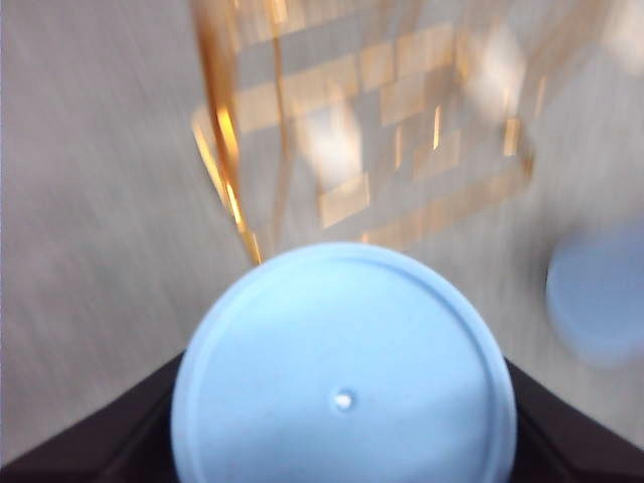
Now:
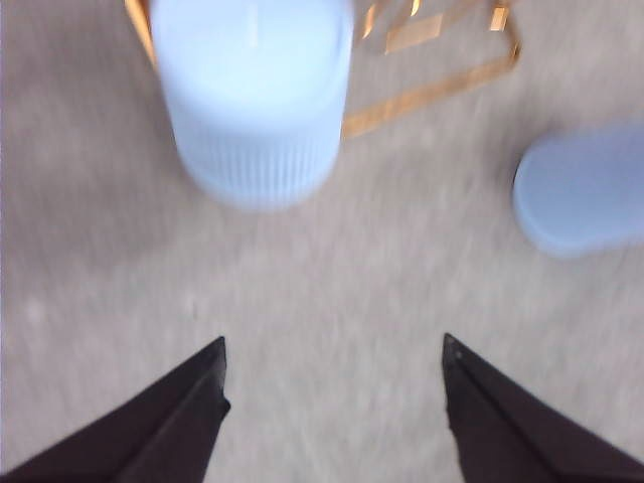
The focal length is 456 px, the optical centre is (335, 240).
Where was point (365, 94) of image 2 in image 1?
[398, 212]
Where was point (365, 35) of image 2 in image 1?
[396, 168]
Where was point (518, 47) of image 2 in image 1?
[531, 159]
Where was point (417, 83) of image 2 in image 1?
[443, 199]
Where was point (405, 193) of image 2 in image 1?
hidden
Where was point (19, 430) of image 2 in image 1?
out of view
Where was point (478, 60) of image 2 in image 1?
[496, 177]
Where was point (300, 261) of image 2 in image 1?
hidden
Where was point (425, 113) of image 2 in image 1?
[453, 224]
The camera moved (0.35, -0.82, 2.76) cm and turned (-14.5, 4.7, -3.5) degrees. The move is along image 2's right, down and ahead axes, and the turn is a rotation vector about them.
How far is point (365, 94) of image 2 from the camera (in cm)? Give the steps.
In image 1: (398, 212)
Lens distortion: small
Without the rotation = (398, 212) rotated by (14.5, -4.7, 3.5) degrees = (367, 95)
Shift in x = 367 - 365 = 2 px, too small to triangulate
Depth ≈ 29.6 cm
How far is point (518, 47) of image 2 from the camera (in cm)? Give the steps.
In image 1: (531, 159)
Lens distortion: small
Without the rotation = (531, 159) rotated by (14.5, -4.7, 3.5) degrees = (509, 49)
Shift in x = 509 - 518 = -9 px, too small to triangulate
Depth ≈ 32.5 cm
